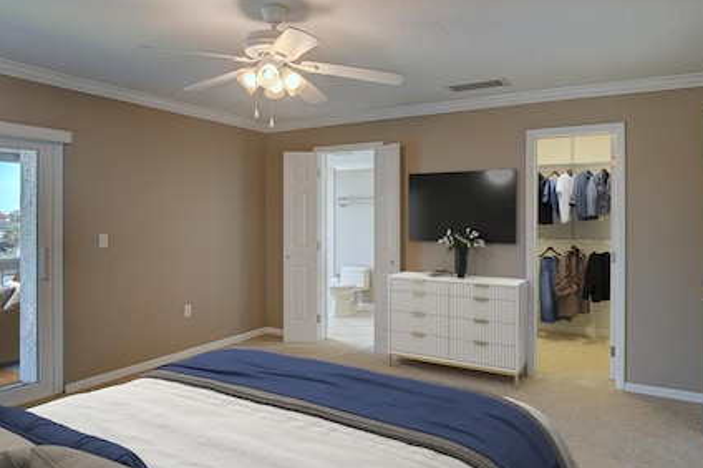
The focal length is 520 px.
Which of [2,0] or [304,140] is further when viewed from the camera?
[304,140]

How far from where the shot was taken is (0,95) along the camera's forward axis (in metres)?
3.52

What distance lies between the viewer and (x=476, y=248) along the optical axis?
15.7 ft

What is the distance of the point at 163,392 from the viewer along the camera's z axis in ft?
6.81

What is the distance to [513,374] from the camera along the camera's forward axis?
4.22m

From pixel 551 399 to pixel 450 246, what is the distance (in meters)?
1.56

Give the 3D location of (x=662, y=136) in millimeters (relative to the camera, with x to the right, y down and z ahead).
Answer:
(2385, -746, 4028)

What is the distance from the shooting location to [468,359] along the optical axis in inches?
174

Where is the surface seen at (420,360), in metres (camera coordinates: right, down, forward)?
(0.63, 1.16, 4.80)

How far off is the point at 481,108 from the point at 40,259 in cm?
381

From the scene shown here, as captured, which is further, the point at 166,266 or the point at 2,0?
the point at 166,266

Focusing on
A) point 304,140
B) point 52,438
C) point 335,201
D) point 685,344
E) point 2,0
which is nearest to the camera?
point 52,438

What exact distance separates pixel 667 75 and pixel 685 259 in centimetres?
138

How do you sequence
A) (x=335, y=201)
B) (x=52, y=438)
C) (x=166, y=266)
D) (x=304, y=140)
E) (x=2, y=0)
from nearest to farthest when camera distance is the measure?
1. (x=52, y=438)
2. (x=2, y=0)
3. (x=166, y=266)
4. (x=304, y=140)
5. (x=335, y=201)

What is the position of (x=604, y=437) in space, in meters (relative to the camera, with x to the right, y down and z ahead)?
(1.57, 1.26, 3.27)

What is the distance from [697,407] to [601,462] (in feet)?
4.59

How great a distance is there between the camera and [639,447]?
10.3 ft

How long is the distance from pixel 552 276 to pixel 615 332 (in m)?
1.81

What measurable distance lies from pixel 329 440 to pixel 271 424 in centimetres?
24

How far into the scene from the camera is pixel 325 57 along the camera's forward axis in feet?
11.3

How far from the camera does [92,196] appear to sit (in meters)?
4.09

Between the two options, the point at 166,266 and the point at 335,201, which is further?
the point at 335,201

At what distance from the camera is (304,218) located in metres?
5.63
